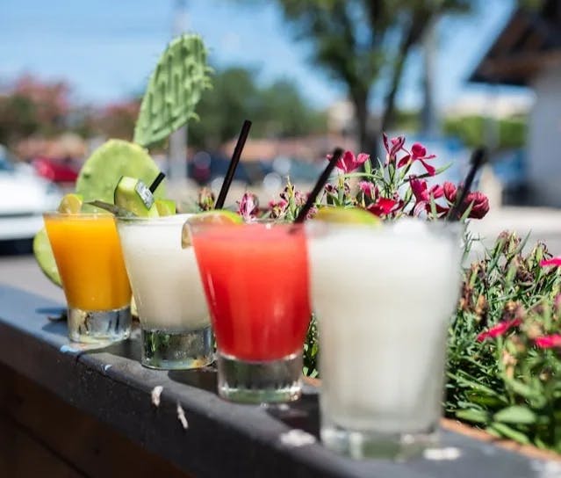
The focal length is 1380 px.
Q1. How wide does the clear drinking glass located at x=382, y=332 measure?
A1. 6.7cm

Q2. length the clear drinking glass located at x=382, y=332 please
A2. 12.1cm

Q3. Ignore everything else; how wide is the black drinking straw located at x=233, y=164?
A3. 0.5cm

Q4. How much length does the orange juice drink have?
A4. 9.3cm

